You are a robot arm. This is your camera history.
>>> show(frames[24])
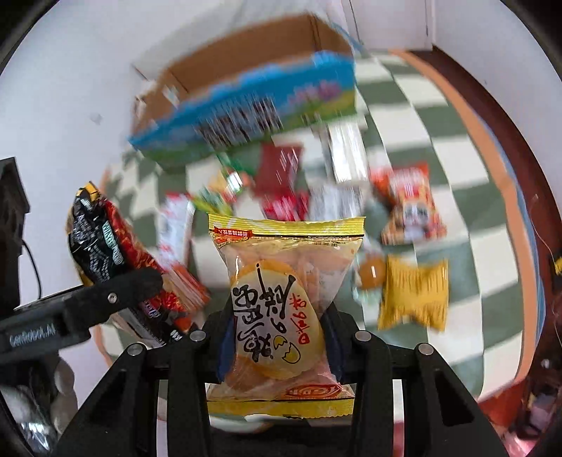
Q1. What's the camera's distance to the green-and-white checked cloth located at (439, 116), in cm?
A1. 24.9

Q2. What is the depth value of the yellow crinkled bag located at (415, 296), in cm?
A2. 21.7

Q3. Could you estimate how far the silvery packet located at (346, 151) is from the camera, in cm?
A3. 28.4

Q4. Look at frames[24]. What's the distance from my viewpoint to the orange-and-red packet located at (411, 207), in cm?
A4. 22.3

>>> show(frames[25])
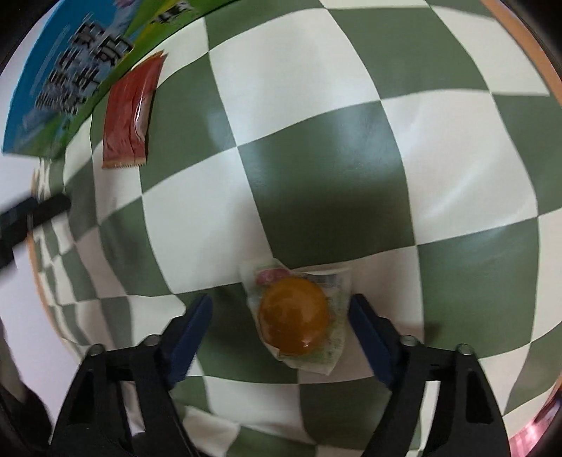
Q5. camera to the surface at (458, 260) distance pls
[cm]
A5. 8.6

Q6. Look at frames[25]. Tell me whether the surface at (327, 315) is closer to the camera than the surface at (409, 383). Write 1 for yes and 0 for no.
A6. 0

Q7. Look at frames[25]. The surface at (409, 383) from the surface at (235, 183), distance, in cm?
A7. 11.6

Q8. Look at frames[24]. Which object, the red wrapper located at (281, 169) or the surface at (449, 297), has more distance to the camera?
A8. red wrapper located at (281, 169)

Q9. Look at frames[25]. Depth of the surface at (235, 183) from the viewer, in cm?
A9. 11.2

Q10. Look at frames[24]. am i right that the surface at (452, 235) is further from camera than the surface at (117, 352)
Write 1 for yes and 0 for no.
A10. 0

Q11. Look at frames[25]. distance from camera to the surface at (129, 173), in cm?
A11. 13.5

